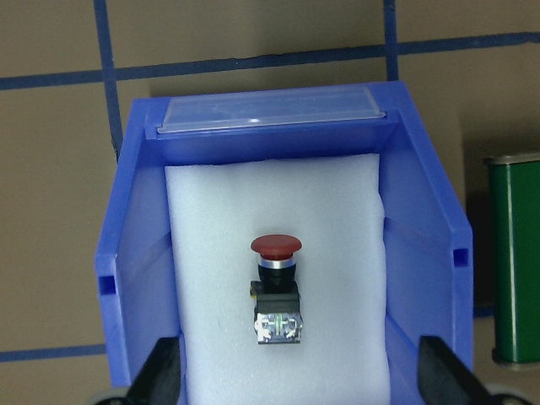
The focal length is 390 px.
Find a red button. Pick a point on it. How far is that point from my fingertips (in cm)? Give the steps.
Where the fingertips would meet: pixel (302, 344), depth ≈ 16.0 cm
Red button: pixel (272, 246), depth ≈ 28.5 cm
Forward = object depth - fingertip depth = 28.5 - 16.0 = 12.5 cm
Right of the fingertips ≈ -1.2 cm
Down from the fingertips ≈ -2.6 cm
Straight-line distance = √(forward² + right² + down²) = √(12.5² + (-1.2)² + (-2.6)²) = 12.8 cm
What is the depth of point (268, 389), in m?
0.330
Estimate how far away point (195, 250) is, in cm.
31.4
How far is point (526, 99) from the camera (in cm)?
34.1
